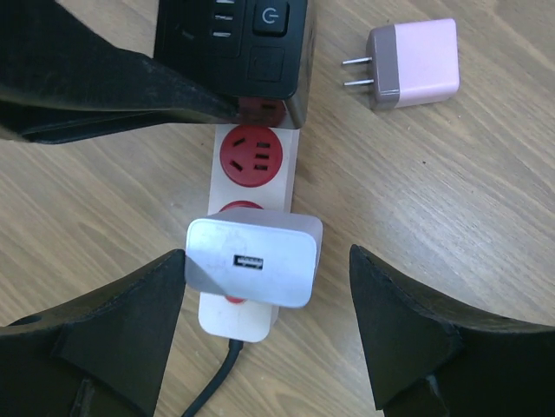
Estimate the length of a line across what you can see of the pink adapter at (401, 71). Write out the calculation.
True span ≈ 4.3 cm
Edge pixels: (397, 25), (405, 106)
Span in pixels = √((405 - 397)² + (106 - 25)²) = 81 px
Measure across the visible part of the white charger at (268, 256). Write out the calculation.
True span ≈ 5.5 cm
Edge pixels: (186, 245), (317, 264)
Span in pixels = √((317 - 186)² + (264 - 245)²) = 132 px
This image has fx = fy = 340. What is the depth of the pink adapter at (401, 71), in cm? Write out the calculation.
Distance = focal length · true span / span in pixels = 340 · 4.3 / 81 = 18.0 cm
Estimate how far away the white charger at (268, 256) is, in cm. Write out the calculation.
Distance = focal length · true span / span in pixels = 340 · 5.5 / 132 = 14.2 cm
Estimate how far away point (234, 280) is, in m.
0.141
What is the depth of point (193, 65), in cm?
13.2
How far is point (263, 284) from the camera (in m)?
0.139
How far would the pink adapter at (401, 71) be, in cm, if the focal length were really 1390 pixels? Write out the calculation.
Distance = focal length · true span / span in pixels = 1390 · 4.3 / 81 = 73.8 cm
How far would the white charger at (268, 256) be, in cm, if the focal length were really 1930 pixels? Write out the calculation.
Distance = focal length · true span / span in pixels = 1930 · 5.5 / 132 = 80.4 cm
